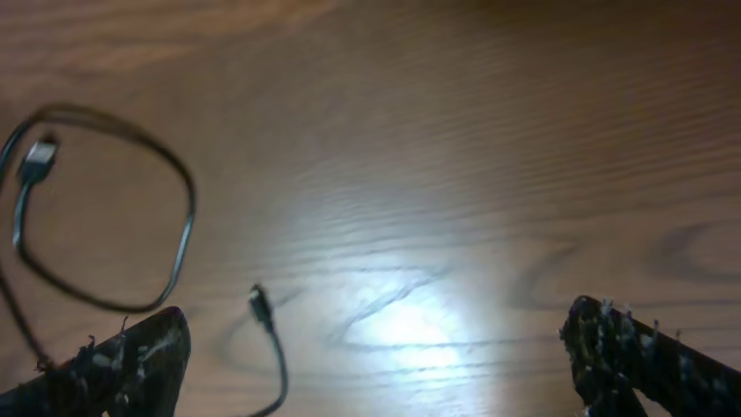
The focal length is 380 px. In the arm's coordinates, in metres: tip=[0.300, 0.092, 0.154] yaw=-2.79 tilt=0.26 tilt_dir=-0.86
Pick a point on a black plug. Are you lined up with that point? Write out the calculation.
Black plug: pixel (37, 163)
Spot straight below the gripper: (390, 213)
Error right in the picture ~ -0.256 m
Error up in the picture ~ 0.030 m
Picture right, in the arm's axes = (cos(yaw), sin(yaw)) = (cos(-2.79), sin(-2.79)) = (-0.939, -0.344)
Picture up, in the arm's axes = (-sin(yaw), cos(yaw)) = (0.344, -0.939)
Move = error right * picture right + error up * picture up = -0.256 * (-0.939, -0.344) + 0.030 * (0.344, -0.939) = (0.251, 0.060) m
New position = tip + move = (0.300, 0.092) + (0.251, 0.060) = (0.551, 0.152) m
Distance to move = sqrt(0.251**2 + 0.060**2) = 0.258 m
Lined up (within 0.02 m)? 0.258 >= 0.02, so no
